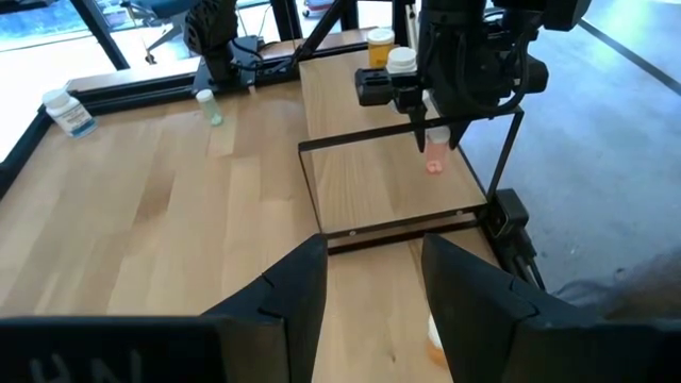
the small bottle located at (65, 107) width:
2.1 in.
depth of the small bottle located at (65, 107):
24.0 in.
